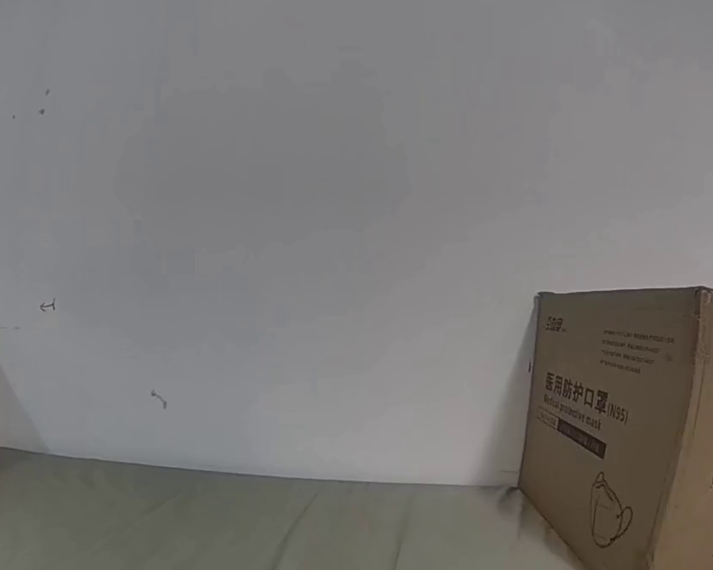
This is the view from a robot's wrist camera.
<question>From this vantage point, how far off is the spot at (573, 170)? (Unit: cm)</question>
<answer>Somewhere near 116.6 cm.</answer>
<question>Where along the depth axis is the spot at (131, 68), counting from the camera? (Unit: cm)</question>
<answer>The depth is 115.5 cm.</answer>
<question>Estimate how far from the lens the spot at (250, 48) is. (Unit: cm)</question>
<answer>Maybe 116.5 cm.</answer>
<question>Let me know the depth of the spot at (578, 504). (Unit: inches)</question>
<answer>I'd say 31.1 in.</answer>
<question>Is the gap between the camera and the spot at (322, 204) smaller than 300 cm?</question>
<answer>Yep.</answer>
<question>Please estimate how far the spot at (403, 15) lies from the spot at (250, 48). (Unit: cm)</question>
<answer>Close to 40.0 cm.</answer>
